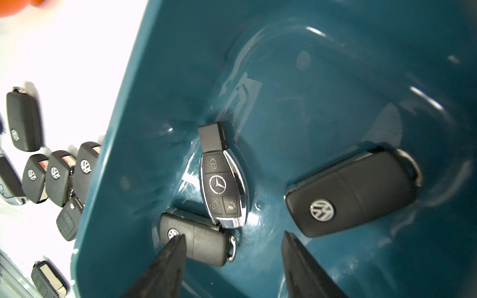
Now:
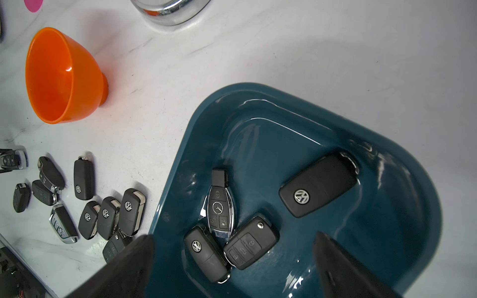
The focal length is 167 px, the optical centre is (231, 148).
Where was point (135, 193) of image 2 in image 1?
[96, 149]
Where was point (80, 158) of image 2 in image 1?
[16, 90]
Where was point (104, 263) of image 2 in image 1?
[62, 232]
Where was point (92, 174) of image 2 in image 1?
[35, 116]
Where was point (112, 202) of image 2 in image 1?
[65, 158]
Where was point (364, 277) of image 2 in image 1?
on the gripper
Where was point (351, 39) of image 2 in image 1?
out of view
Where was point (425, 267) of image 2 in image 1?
out of view
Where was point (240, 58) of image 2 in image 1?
out of view
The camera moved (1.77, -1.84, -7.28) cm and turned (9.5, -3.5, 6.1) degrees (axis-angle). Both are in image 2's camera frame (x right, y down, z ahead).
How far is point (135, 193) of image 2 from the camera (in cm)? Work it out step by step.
In image 1: (96, 149)
Lens distortion: small
Without the rotation = (96, 149) rotated by (-9.5, 3.5, -6.1) degrees = (112, 190)
Parallax in x = 112 − 135 = -23 px
Pixels from centre = 112 − 231 = -119 px
Depth = (focal length × move right − pixels from centre × move ahead) / parallax = (167 × 1.77 − (-119) × (-7.28)) / (-23) = (295.59 − 866.32) / (-23) = -570.73 / (-23) = 24.8 cm
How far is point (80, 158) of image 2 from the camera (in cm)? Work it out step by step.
In image 1: (16, 90)
Lens distortion: small
Without the rotation = (16, 90) rotated by (-9.5, 3.5, -6.1) degrees = (44, 142)
Parallax in x = 44 − 80 = -36 px
Pixels from centre = 44 − 231 = -187 px
Depth = (focal length × move right − pixels from centre × move ahead) / parallax = (167 × 1.77 − (-187) × (-7.28)) / (-36) = (295.59 − 1361.36) / (-36) = -1065.77 / (-36) = 29.6 cm
